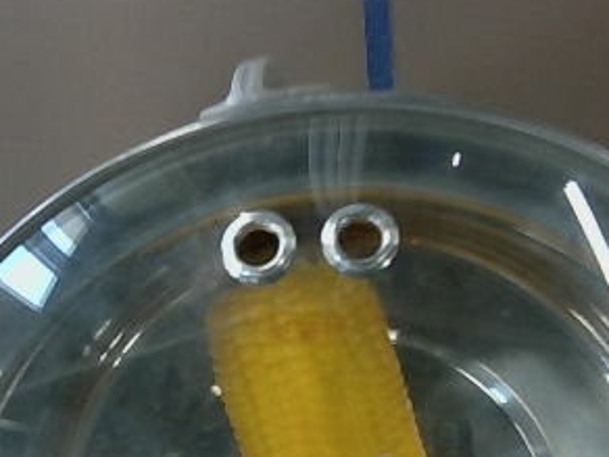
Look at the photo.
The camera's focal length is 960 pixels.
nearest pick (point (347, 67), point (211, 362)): Point (211, 362).
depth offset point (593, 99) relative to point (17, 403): 0.10 m.
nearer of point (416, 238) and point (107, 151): Point (416, 238).
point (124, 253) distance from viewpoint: 0.23 m.
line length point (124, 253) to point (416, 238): 0.08 m.
